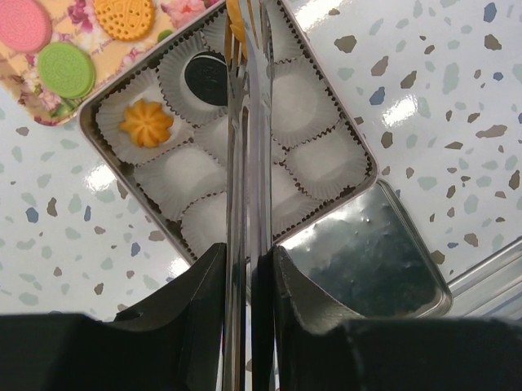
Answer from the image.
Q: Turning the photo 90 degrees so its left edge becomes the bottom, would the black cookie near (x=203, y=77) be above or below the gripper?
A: below
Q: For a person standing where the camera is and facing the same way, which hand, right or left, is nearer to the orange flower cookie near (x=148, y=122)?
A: left
